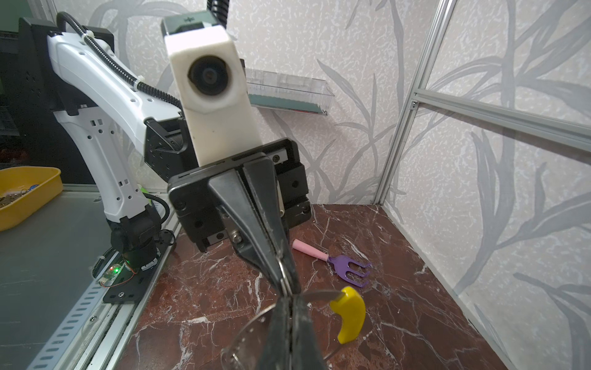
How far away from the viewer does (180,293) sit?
0.458 m

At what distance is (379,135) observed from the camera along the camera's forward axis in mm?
761

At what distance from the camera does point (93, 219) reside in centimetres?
61.3

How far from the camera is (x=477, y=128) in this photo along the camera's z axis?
19.85 inches

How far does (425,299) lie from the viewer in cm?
50.1

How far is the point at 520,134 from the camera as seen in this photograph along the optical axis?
1.383ft

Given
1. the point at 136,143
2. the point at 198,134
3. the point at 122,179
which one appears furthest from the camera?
the point at 122,179

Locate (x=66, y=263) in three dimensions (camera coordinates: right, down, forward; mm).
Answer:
(-521, 169, 488)

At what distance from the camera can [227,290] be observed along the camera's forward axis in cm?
47.3

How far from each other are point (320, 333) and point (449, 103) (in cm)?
61.8

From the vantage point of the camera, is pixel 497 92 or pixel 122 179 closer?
pixel 122 179

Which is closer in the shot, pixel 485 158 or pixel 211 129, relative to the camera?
pixel 211 129

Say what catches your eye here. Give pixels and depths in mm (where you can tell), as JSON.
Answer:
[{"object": "small silvery wire ring", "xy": [281, 272]}, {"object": "pink-handled purple rake", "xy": [332, 261], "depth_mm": 561}]

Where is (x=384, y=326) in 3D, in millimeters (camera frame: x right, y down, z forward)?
(206, 277, 440)

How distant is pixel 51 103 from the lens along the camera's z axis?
293 millimetres

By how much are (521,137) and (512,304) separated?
0.320 m

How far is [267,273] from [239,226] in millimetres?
29

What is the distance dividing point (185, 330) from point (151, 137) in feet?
1.150
